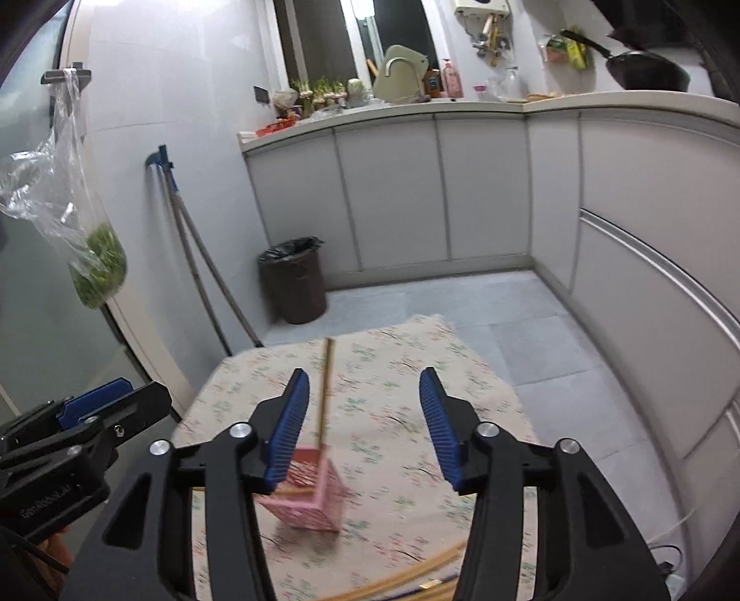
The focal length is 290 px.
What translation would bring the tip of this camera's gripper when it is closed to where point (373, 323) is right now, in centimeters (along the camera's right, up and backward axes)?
(3.2, -3.2, -97.5)

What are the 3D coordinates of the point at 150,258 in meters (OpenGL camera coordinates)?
(-0.541, 0.119, -0.562)

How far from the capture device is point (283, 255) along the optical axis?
1190 mm

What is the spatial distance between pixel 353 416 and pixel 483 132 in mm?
1118

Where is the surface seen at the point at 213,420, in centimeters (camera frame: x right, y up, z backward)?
(-27.9, -21.0, -44.1)

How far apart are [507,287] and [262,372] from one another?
104.4 cm

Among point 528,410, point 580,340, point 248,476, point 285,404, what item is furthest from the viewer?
point 580,340

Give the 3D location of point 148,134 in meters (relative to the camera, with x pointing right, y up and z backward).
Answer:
(-0.593, 0.468, -0.498)

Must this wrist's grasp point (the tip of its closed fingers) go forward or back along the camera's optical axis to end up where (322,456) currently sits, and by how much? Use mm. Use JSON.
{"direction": "forward", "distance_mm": 136}

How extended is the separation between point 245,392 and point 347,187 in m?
0.904

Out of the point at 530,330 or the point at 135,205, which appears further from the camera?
the point at 530,330

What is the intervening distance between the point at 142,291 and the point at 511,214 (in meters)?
1.351

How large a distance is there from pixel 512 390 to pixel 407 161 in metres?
0.949

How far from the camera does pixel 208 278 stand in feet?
2.653

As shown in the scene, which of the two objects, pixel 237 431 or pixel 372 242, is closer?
pixel 237 431

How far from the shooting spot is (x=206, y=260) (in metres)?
0.671

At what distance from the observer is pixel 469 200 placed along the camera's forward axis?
1083 mm

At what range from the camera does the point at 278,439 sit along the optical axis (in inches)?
3.12

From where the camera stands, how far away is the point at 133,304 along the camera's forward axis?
0.404 metres

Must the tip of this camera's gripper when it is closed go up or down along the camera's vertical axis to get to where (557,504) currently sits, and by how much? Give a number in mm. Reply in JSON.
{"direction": "down", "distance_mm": 17}

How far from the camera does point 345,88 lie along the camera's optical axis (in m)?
1.334

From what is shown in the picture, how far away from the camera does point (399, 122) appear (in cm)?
94.2

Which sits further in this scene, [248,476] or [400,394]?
[400,394]

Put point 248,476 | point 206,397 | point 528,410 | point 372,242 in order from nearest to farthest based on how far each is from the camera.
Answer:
point 248,476, point 206,397, point 528,410, point 372,242

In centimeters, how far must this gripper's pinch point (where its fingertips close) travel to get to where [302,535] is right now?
28.9

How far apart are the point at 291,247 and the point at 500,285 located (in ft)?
3.057

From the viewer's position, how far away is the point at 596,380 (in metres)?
0.616
